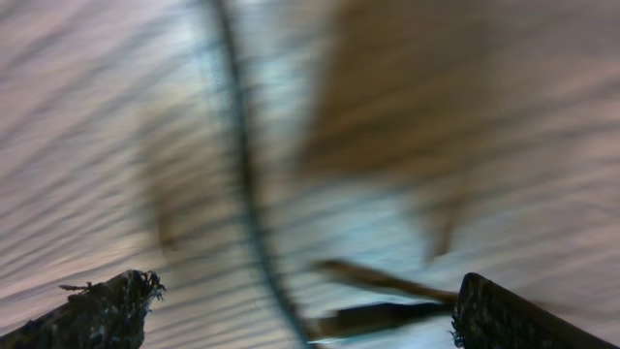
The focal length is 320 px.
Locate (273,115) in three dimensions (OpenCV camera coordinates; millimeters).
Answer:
(-9, -16, 89)

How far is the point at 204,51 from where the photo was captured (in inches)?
3.23

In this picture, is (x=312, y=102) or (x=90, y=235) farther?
(x=90, y=235)

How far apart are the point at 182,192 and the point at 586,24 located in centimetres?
11.9

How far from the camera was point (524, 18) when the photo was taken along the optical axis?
0.254 feet

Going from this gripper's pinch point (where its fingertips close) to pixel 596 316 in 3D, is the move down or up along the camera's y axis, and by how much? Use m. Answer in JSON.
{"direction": "down", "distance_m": 0.019}

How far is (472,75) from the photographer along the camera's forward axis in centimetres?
8.3

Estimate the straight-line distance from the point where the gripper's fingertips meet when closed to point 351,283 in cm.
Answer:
2.5

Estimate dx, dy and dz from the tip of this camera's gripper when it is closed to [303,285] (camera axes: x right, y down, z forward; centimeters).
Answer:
(-0.1, 0.6, 2.0)

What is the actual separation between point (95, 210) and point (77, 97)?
0.123ft

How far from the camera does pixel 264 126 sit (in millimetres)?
90

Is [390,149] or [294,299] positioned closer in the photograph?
[390,149]

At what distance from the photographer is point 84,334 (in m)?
0.068

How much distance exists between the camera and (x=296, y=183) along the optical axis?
97 millimetres

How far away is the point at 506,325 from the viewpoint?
75 millimetres

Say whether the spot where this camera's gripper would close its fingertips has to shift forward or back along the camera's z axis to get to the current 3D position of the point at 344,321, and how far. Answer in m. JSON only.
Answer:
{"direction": "forward", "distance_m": 0.027}

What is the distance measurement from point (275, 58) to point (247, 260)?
6.8 cm

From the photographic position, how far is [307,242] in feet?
0.350

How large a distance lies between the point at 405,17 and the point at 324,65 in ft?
0.076

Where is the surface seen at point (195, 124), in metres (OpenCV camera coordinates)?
(-0.032, -0.014, 0.090)

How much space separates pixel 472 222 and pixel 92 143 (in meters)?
0.121

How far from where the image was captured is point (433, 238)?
105 mm

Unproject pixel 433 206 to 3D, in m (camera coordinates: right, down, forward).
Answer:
(0.040, 0.011, 0.100)
